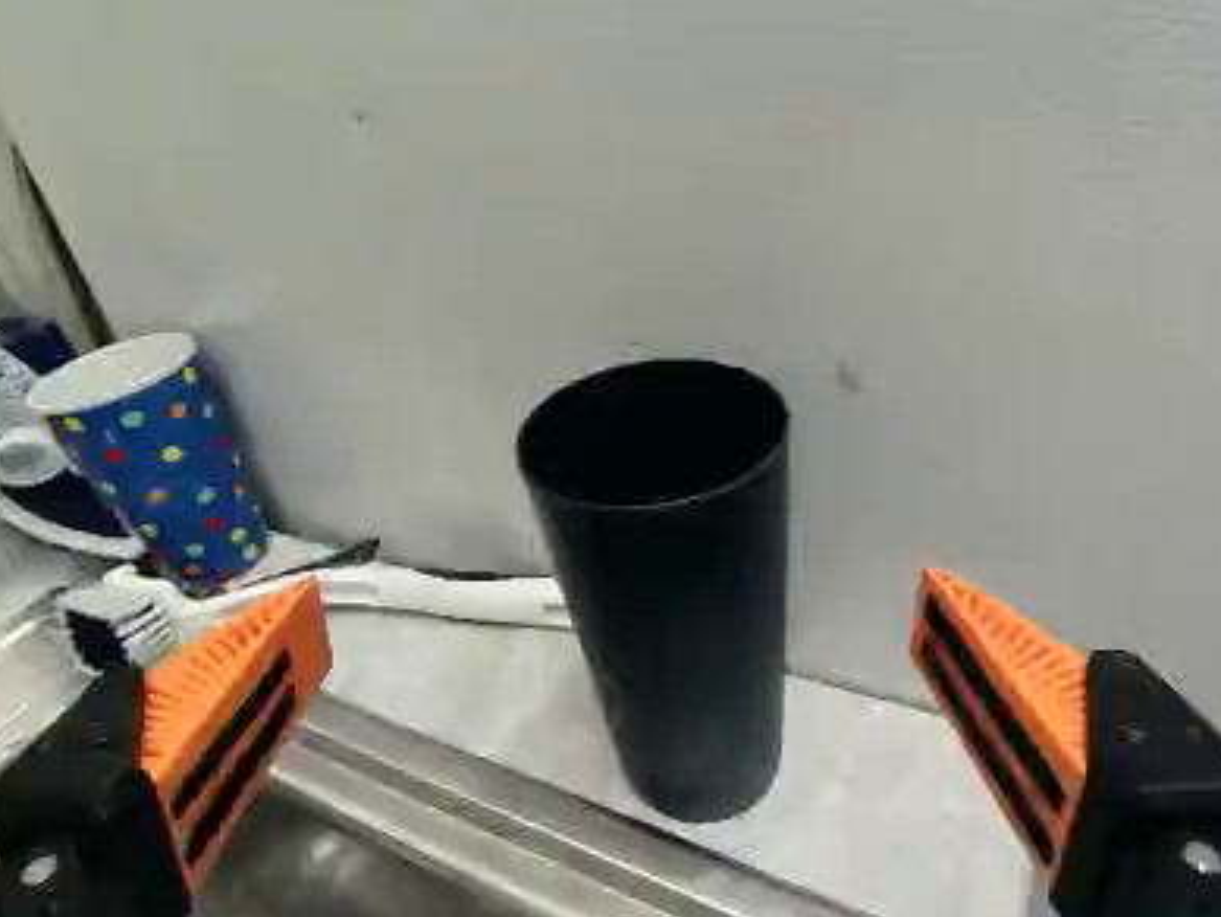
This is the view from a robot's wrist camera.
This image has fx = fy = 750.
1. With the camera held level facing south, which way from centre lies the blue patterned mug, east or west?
east
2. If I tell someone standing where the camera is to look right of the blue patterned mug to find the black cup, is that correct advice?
yes
